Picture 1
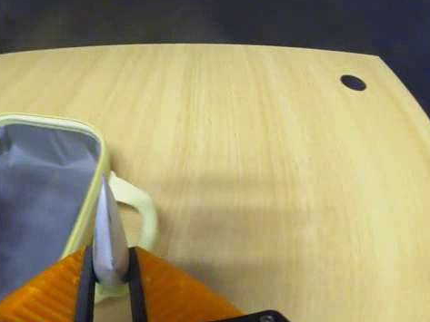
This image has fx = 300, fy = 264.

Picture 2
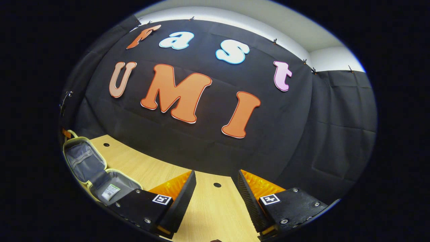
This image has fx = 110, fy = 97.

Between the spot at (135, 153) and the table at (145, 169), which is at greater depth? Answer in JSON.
{"result": "spot at (135, 153)"}
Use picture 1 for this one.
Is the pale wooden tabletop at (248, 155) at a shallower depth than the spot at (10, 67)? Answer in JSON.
{"result": true}
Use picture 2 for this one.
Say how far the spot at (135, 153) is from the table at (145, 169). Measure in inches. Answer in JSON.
{"result_in": 7.6}
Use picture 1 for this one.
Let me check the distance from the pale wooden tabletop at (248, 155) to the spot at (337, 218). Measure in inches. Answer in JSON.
{"result_in": 6.1}
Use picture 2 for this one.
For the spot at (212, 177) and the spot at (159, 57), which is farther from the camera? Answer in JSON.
{"result": "spot at (212, 177)"}
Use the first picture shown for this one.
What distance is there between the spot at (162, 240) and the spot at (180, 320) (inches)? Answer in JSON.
{"result_in": 8.9}
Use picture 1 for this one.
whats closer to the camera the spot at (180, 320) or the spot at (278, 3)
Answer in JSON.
{"result": "spot at (180, 320)"}
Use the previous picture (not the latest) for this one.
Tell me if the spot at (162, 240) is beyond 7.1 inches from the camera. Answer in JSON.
{"result": true}
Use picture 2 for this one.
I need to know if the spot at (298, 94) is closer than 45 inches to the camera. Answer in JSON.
{"result": true}
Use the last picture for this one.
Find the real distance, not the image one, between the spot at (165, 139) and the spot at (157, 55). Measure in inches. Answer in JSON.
{"result_in": 24.4}
